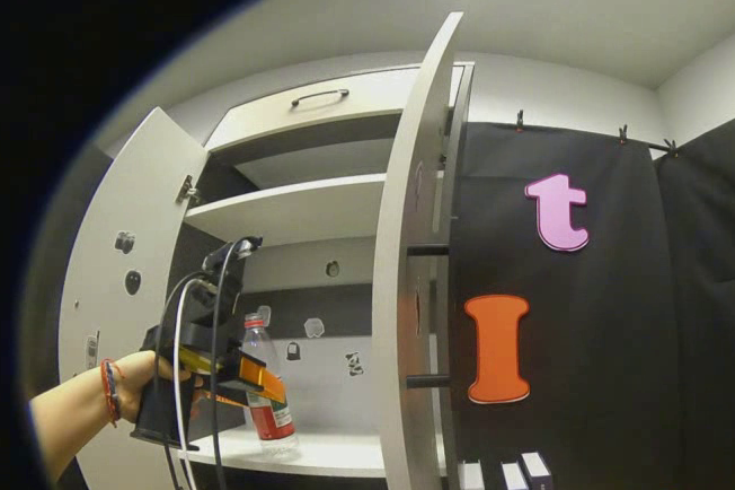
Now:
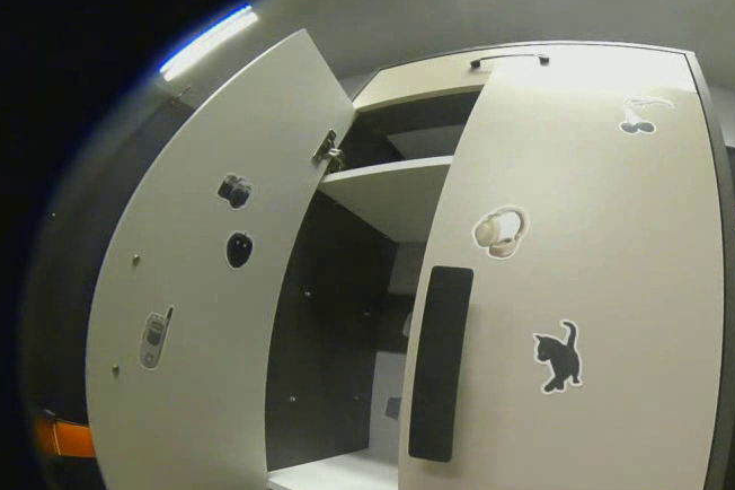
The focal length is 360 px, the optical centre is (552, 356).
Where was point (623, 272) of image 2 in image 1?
hidden
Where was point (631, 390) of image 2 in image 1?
hidden
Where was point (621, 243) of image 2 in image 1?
hidden
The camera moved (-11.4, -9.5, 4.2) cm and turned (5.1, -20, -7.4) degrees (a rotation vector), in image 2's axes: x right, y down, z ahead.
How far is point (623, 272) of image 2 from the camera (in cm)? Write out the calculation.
Same point in image 1: hidden, so can't triangulate
Depth by eye ≈ 39.7 cm
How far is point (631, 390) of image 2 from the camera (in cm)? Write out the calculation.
Same point in image 1: hidden, so can't triangulate
Depth by eye ≈ 38.3 cm
